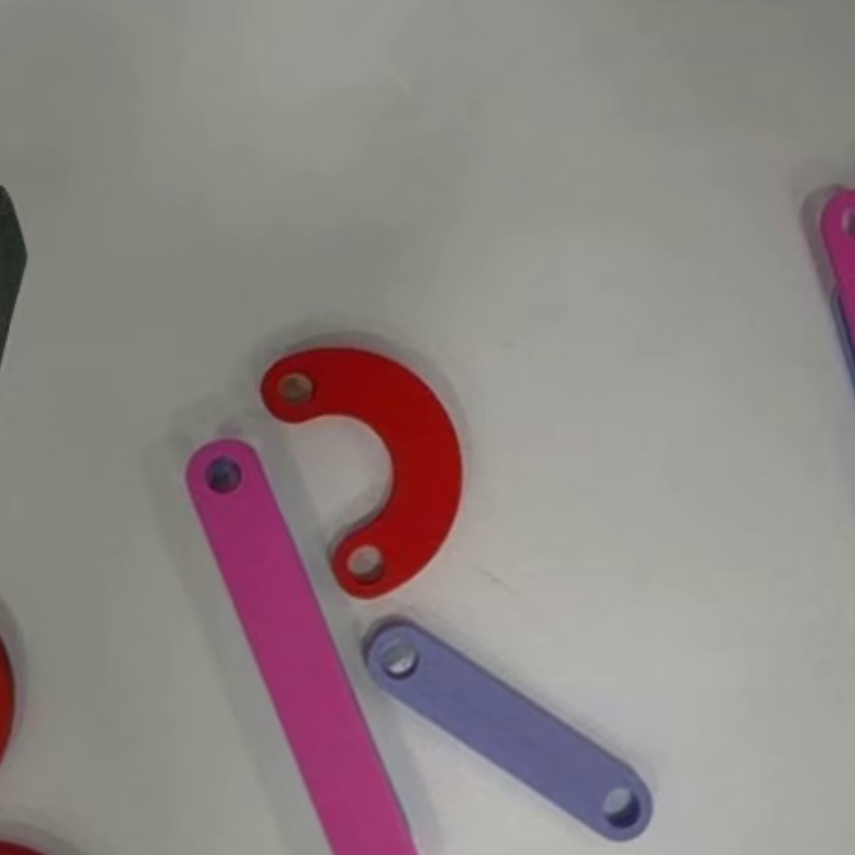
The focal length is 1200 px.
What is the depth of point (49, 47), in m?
0.337
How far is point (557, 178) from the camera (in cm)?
34.0
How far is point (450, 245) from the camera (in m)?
0.336
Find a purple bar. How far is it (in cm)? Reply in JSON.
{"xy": [508, 730], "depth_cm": 31.6}
